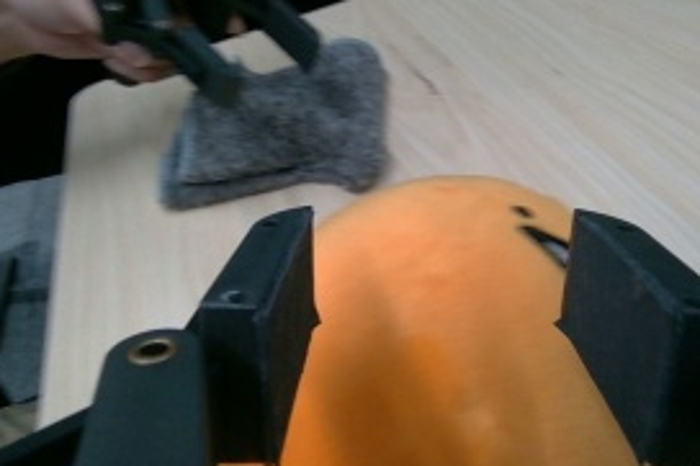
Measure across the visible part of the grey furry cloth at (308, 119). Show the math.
Real size: about 13.1 cm
Edge pixels: (177, 133), (382, 112)
Size in pixels = sqrt((382 - 177)^2 + (133 - 112)^2) = 206 px
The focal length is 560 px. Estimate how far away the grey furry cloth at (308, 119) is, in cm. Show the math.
Depth = focal length * real size / size in pixels = 560 * 13.1 / 206 = 35.6 cm
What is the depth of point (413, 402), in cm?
12.7
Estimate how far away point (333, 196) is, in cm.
33.0
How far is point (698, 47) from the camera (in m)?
0.380
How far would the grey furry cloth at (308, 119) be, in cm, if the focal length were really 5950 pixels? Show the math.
Depth = focal length * real size / size in pixels = 5950 * 13.1 / 206 = 378.4 cm
